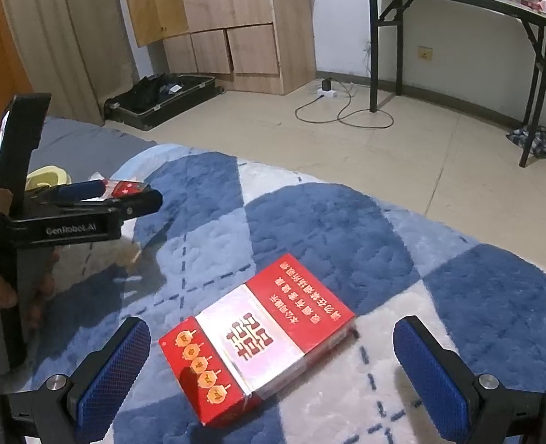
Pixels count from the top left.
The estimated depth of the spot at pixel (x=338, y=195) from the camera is 23.6 centimeters.
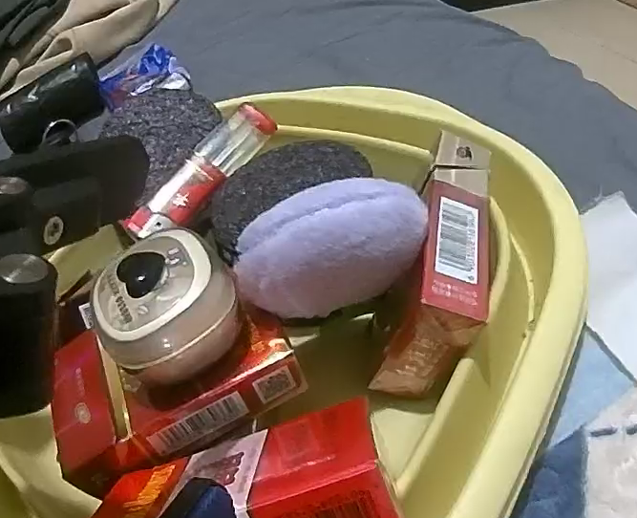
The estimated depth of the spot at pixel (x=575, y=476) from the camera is 16.6 centimeters.
